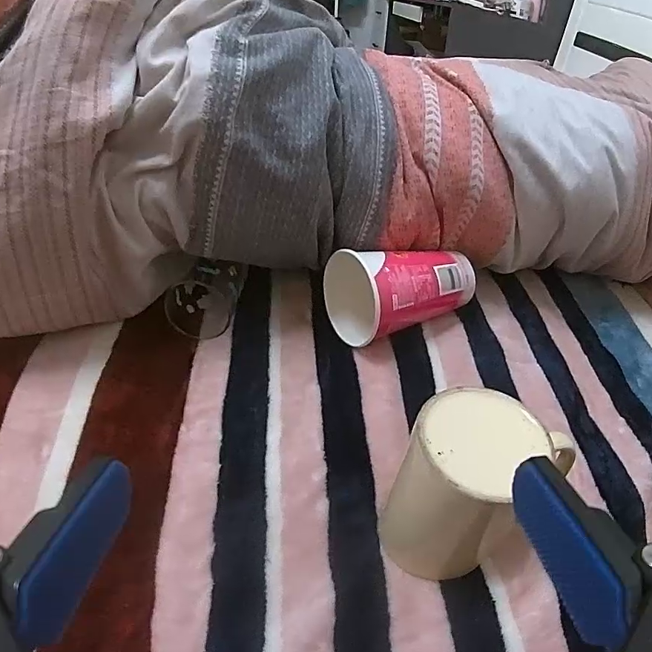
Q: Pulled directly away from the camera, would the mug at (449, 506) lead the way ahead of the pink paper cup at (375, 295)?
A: no
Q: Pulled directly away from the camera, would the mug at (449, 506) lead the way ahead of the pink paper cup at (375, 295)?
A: no
